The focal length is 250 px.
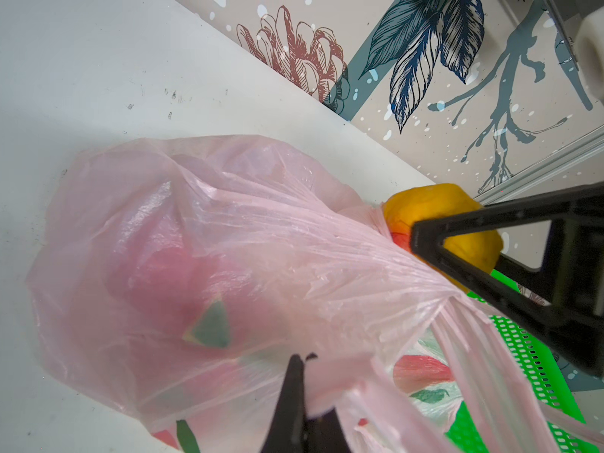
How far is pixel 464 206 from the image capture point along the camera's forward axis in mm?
142

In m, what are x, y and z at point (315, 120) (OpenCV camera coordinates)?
(0.028, -0.204, 0.521)

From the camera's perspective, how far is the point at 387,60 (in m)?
0.531

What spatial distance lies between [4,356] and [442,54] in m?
0.728

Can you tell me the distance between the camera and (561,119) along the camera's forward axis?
0.644m

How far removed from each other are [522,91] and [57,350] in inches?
34.69

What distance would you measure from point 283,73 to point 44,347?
545 mm

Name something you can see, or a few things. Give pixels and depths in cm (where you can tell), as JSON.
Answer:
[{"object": "yellow round citrus", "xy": [430, 206], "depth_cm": 14.2}, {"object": "magenta dragon fruit", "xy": [176, 282]}]

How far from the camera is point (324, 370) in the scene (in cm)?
8.4

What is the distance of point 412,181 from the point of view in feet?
2.240

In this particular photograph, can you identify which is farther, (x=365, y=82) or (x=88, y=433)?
(x=365, y=82)

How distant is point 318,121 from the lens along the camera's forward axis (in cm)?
52.7

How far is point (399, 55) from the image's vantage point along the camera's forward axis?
52.4 cm

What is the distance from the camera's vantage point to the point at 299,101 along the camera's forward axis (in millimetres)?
516

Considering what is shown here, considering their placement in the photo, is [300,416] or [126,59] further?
[126,59]

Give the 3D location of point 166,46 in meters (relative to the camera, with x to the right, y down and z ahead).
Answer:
(-0.194, -0.241, 0.360)

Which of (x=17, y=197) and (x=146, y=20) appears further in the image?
(x=146, y=20)

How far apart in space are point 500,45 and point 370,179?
14.43 inches
